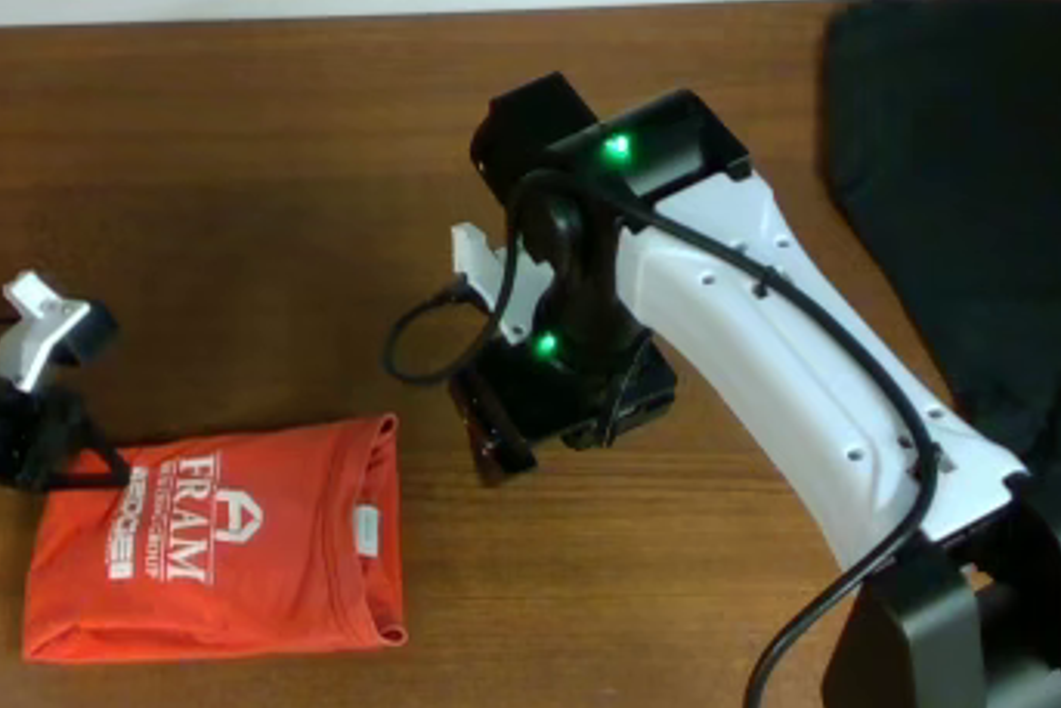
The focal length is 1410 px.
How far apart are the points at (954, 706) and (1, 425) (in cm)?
57.8
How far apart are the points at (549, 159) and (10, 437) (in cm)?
41.3
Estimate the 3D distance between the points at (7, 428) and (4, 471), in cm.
2.6
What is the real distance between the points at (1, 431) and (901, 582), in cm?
56.6
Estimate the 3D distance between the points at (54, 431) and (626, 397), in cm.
36.6
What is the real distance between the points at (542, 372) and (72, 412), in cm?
31.1
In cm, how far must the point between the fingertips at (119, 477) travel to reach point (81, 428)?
5.7
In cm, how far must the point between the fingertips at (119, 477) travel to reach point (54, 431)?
7.8
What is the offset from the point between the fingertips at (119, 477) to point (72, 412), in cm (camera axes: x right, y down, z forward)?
-1.0, -4.2, -8.4
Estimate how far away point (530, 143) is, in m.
0.666
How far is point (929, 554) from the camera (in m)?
0.479
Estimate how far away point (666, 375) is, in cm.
76.0
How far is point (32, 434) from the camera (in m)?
0.851
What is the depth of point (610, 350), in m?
0.693
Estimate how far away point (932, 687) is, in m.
0.483
